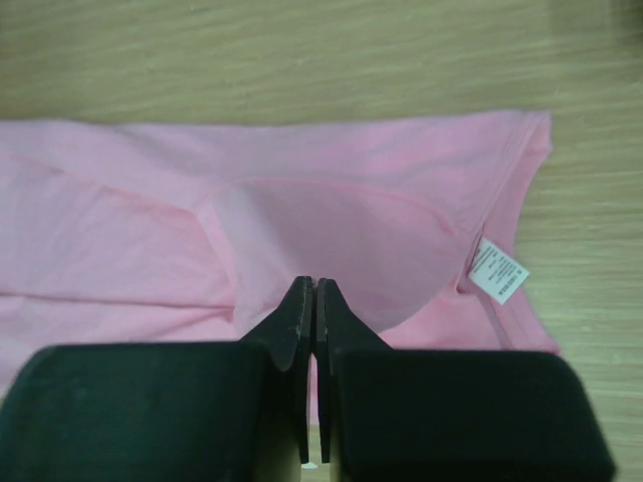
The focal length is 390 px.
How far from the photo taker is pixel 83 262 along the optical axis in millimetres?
390

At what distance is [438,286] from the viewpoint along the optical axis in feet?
0.963

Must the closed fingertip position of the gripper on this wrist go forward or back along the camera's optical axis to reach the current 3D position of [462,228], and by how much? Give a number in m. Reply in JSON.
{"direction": "forward", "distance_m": 0.147}

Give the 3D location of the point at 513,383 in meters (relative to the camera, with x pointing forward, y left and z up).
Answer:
(0.033, -0.016, -0.012)

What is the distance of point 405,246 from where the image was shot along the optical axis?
305 mm

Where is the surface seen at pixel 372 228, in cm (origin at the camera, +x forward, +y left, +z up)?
(31.3, -3.9, 1.0)

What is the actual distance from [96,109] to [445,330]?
1.295 feet

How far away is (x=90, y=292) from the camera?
0.385 meters

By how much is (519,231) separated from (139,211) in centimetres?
33.4

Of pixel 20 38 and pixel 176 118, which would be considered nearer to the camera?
pixel 176 118

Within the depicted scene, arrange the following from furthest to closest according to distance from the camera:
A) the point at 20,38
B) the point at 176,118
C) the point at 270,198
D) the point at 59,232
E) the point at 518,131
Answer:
the point at 20,38 > the point at 59,232 > the point at 176,118 > the point at 270,198 > the point at 518,131

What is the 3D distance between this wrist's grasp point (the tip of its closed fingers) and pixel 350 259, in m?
0.163

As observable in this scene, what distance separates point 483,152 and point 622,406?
0.199 meters

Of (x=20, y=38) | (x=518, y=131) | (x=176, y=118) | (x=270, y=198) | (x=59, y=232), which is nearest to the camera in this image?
(x=518, y=131)

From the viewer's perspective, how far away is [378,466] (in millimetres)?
29

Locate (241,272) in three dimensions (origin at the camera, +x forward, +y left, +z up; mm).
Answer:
(319, 66, -26)

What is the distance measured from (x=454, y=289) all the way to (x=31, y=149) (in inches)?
17.73

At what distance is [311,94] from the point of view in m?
0.337

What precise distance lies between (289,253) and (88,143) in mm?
255

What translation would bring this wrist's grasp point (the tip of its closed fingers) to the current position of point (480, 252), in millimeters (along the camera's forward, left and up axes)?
(141, -120, 9)

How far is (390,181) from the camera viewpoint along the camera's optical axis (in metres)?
0.315

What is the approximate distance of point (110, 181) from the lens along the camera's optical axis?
1.270ft

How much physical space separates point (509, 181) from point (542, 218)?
0.116ft

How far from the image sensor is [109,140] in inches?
15.37

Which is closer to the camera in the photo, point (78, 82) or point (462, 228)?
point (462, 228)

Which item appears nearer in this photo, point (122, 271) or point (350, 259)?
point (350, 259)

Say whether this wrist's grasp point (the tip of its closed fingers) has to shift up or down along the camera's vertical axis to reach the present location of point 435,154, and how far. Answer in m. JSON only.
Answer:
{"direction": "up", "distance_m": 0.086}
